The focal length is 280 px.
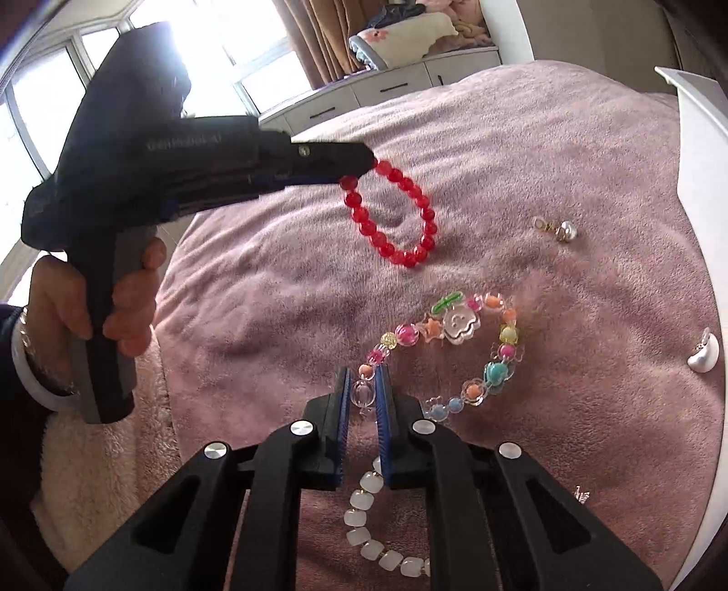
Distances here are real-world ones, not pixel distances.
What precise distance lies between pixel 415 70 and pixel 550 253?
4.180ft

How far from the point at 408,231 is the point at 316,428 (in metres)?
0.152

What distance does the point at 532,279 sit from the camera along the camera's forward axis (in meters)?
0.135

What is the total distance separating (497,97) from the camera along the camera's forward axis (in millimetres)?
240

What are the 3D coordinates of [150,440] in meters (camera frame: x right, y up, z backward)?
(-0.169, -0.110, -0.151)

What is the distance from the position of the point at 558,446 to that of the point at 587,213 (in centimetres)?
14.7

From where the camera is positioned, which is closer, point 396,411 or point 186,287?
point 396,411

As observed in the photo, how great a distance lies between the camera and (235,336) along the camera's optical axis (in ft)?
0.645

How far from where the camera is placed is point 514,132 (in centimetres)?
20.3

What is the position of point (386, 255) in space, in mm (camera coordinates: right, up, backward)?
(13, 27, -164)

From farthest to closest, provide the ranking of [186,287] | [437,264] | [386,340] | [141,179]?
[186,287] > [437,264] > [386,340] > [141,179]

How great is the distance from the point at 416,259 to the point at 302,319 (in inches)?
3.24

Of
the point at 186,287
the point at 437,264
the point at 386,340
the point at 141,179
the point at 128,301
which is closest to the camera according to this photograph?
the point at 141,179

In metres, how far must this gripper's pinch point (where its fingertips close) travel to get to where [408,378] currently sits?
0.021

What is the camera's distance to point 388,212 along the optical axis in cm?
21.2

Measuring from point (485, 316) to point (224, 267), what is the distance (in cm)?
24.5

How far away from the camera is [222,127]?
0.069 metres

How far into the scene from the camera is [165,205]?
7.7cm

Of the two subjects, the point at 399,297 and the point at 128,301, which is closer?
the point at 128,301

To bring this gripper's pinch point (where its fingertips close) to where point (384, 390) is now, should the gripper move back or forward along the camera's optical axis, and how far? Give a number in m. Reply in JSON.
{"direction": "back", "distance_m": 0.031}

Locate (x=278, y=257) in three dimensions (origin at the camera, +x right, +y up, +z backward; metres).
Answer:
(-0.074, 0.038, -0.231)

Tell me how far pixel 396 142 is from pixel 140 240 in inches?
10.81

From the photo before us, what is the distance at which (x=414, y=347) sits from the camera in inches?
5.46

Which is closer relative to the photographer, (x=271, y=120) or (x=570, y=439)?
(x=570, y=439)

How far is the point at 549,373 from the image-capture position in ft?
0.340

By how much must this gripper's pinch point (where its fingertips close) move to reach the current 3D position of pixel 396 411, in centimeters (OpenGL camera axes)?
(1.0, 0.0, 4.3)

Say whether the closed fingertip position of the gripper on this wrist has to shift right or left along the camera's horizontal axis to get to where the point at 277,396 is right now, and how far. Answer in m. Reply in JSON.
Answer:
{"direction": "left", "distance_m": 0.054}
